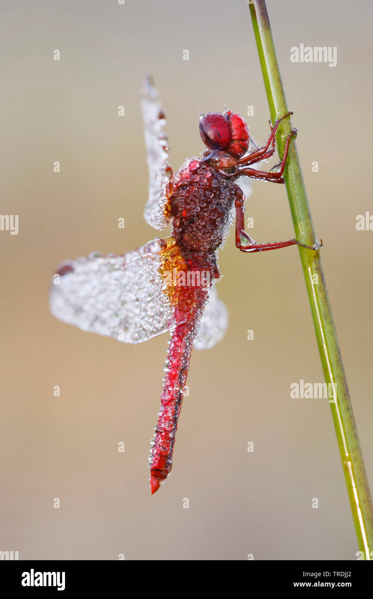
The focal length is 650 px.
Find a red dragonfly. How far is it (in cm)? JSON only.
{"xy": [173, 260], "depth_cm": 6.8}
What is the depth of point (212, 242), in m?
0.066
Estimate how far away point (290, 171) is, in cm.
5.1
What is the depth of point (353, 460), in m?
0.048
